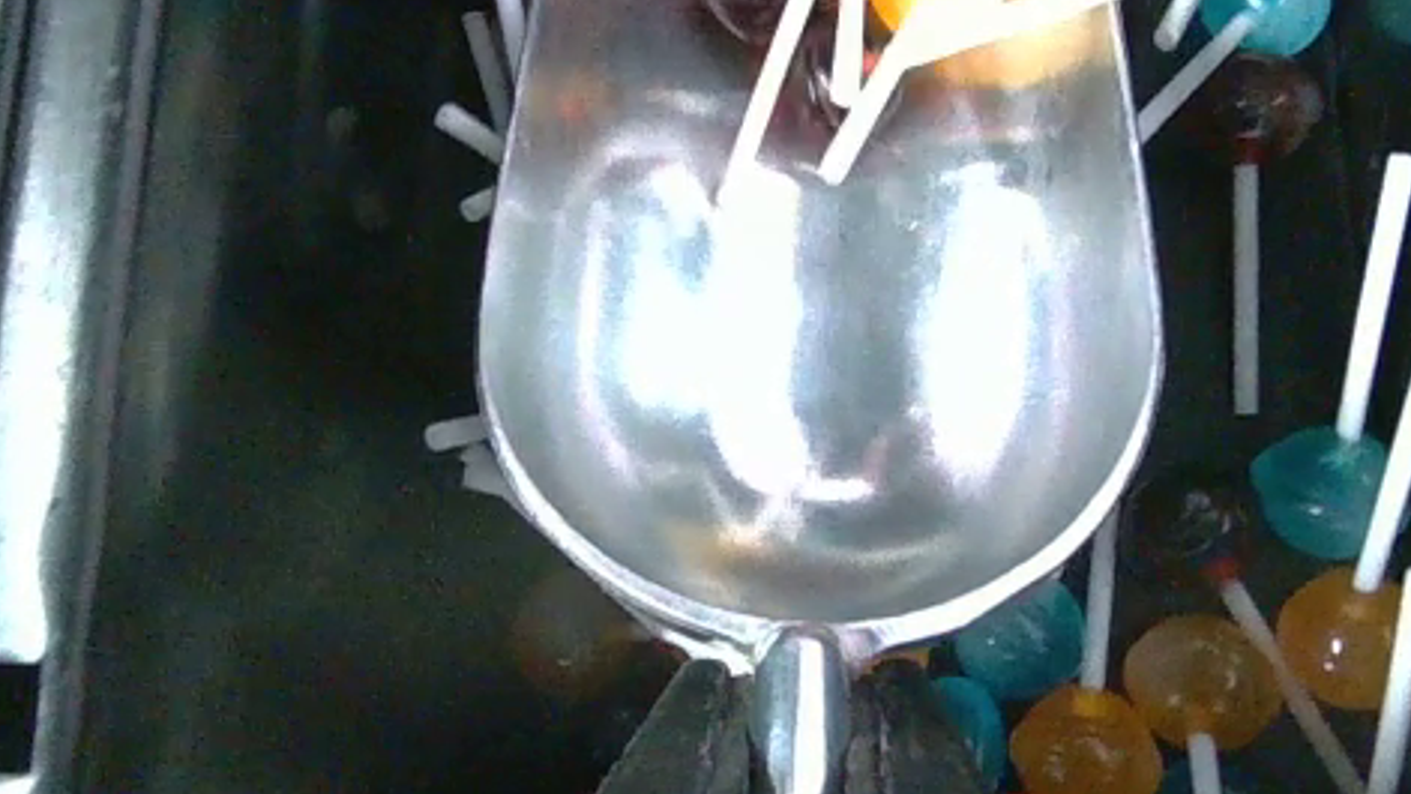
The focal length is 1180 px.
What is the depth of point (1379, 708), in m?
0.124
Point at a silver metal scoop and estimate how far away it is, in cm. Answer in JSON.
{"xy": [807, 414], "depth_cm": 10.8}
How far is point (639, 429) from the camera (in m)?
0.103
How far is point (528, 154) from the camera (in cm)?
10.9
